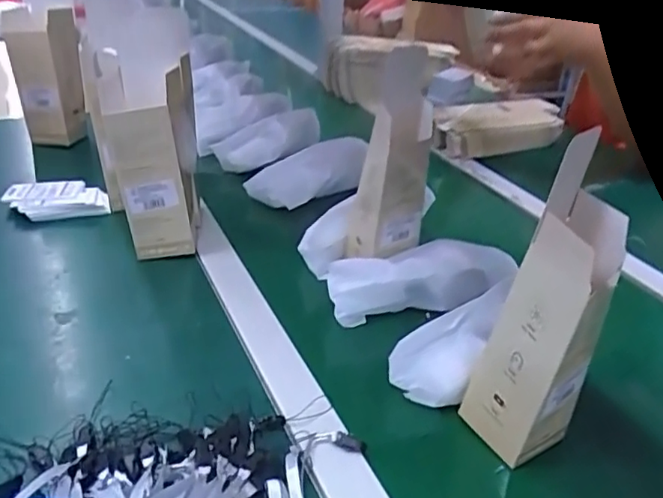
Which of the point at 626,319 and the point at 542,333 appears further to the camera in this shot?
the point at 626,319

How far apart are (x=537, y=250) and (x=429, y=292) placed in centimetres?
21.8

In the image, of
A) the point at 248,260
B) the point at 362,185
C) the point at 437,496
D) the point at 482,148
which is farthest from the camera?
the point at 482,148

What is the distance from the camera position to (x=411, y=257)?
0.613 meters

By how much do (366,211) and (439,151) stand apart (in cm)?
49.3

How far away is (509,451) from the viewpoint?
44.5cm

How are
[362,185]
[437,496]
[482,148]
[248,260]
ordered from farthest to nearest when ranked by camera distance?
[482,148], [248,260], [362,185], [437,496]

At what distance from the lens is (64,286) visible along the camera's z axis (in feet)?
2.036

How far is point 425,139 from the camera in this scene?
2.035ft

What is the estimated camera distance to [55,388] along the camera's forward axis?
1.607 feet

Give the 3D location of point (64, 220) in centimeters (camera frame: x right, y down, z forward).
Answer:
(-33.4, -3.6, 74.5)

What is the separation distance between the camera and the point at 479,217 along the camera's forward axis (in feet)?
3.656

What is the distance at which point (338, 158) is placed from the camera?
0.884 meters

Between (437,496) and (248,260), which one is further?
(248,260)

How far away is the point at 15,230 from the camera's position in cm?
73.6

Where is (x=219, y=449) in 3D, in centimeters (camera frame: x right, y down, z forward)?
(-7.8, 13.9, 41.4)

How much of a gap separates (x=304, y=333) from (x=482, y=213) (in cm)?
54.6

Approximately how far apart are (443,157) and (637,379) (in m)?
0.641

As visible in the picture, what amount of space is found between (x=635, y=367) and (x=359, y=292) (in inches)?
36.23

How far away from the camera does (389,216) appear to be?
24.51 inches

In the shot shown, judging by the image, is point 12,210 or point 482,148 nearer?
point 12,210

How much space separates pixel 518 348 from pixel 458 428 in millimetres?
112

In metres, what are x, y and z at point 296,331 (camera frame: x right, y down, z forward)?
(-0.042, 0.099, 0.709)
